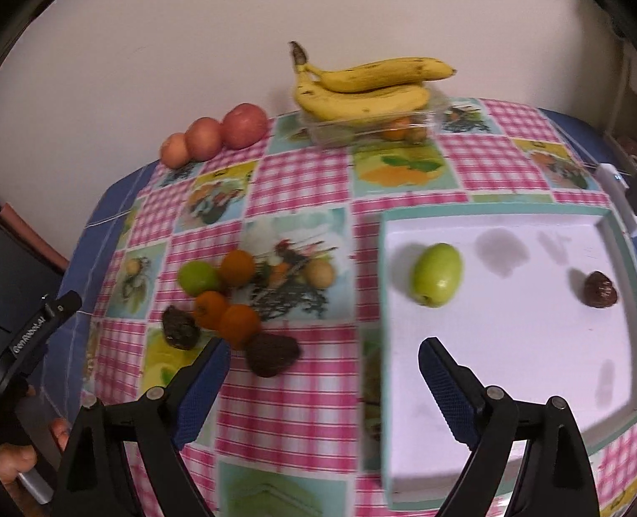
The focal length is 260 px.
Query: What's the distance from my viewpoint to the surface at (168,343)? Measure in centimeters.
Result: Approximately 20.7 cm
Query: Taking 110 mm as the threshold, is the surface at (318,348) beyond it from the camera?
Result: Yes
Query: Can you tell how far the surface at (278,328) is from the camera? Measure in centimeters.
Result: Approximately 21.4 cm
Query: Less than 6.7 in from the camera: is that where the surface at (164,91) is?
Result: No
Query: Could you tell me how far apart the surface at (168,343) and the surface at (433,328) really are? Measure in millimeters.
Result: Approximately 237 mm
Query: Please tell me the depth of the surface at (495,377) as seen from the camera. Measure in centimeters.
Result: Approximately 14.3 cm
